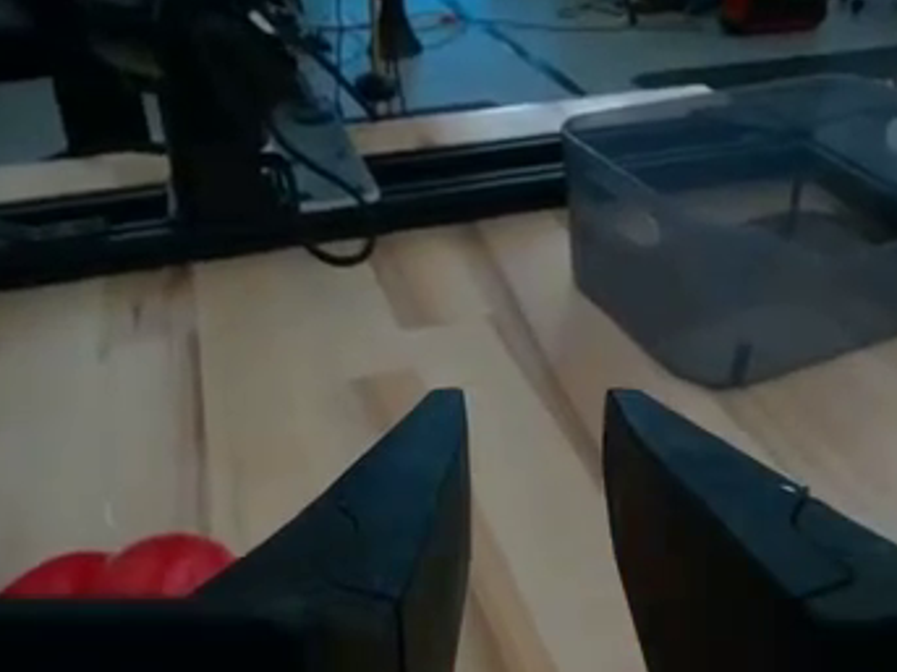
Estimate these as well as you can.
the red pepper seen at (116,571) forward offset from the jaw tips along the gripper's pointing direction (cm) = 6.7
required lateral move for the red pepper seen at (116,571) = left
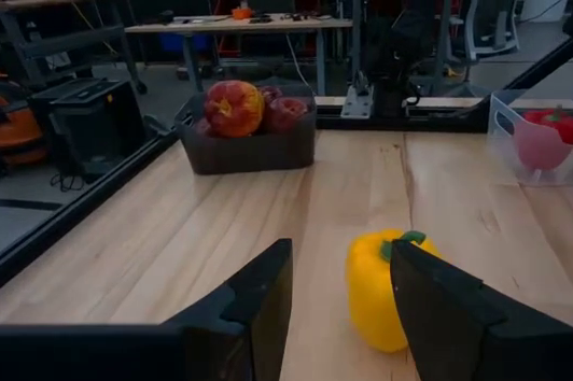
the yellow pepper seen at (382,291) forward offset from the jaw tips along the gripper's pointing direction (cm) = 8.6
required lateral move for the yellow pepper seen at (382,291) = right
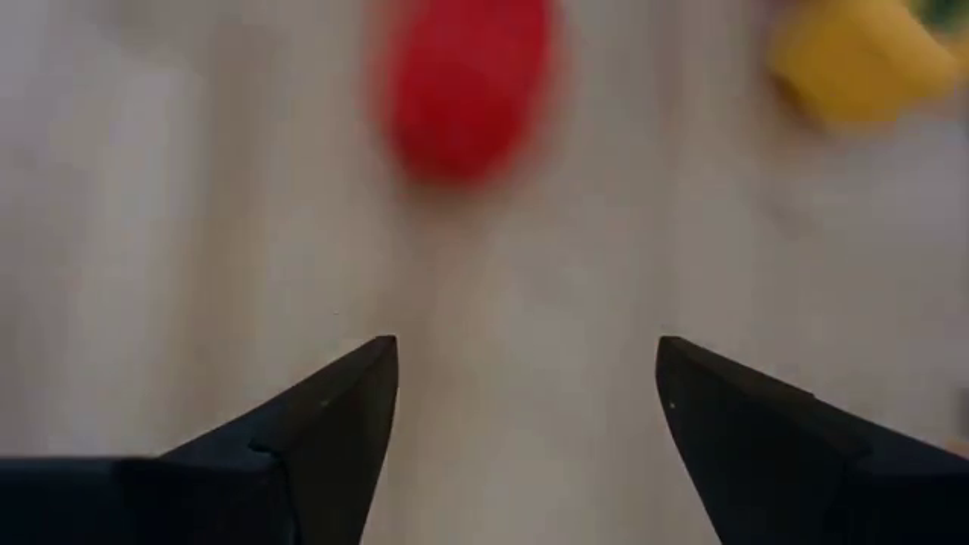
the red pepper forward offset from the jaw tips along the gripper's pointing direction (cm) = 8.2
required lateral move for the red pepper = left
